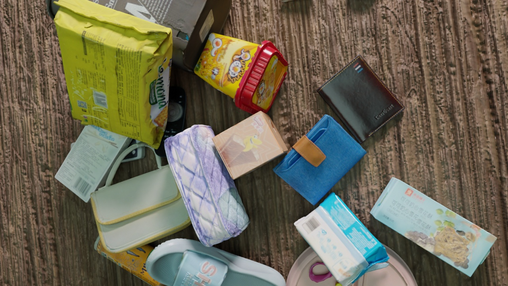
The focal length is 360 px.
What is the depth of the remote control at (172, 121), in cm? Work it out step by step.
Edge pixels: (181, 87), (164, 157)
True size parallel to the image plane ≈ 13.4 cm
Size in pixels = √((181 - 164)² + (157 - 87)²) = 72 px
Distance = focal length × true size / size in pixels = 360 × 13.4 / 72 = 67.0 cm
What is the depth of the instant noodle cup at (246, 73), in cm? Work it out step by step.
Edge pixels: (203, 49), (280, 87)
True size parallel to the image plane ≈ 14.6 cm
Size in pixels = √((280 - 203)² + (87 - 49)²) = 86 px
Distance = focal length × true size / size in pixels = 360 × 14.6 / 86 = 61.1 cm
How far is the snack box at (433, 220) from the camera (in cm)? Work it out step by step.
Edge pixels: (380, 194), (486, 258)
True size parallel to the image plane ≈ 20.0 cm
Size in pixels = √((486 - 380)² + (258 - 194)²) = 124 px
Distance = focal length × true size / size in pixels = 360 × 20.0 / 124 = 58.1 cm
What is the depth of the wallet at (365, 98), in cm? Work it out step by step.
Edge pixels: (338, 71), (383, 125)
True size parallel to the image plane ≈ 12.1 cm
Size in pixels = √((383 - 338)² + (125 - 71)²) = 70 px
Distance = focal length × true size / size in pixels = 360 × 12.1 / 70 = 62.2 cm
